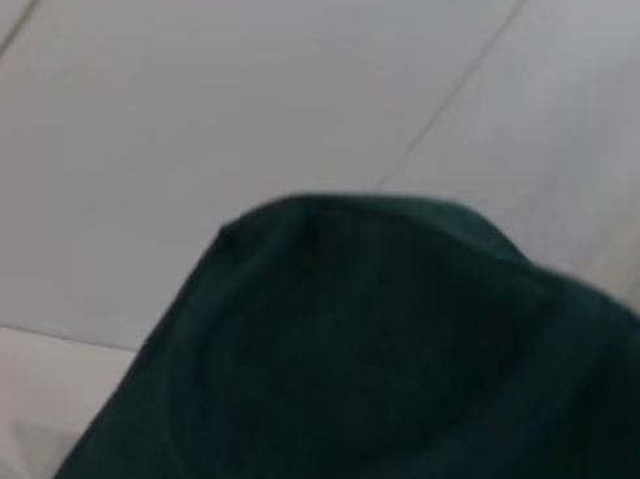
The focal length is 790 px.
distance from camera to the surface at x=557, y=180? 38.9 inches
Along the viewing direction, how far away is the surface at x=448, y=153? 29.6 inches
Estimate how far from the lens the surface at x=570, y=229 is. 44.9 inches
How far does the surface at x=125, y=124 lie from the point of view of this shot? 18.1 inches
I'd like the distance from the camera to the surface at x=165, y=92. 18.3 inches
Tell me the distance between the camera and the surface at x=153, y=133. 18.8 inches
Tell me the distance from the viewpoint to the surface at x=87, y=272. 20.0 inches
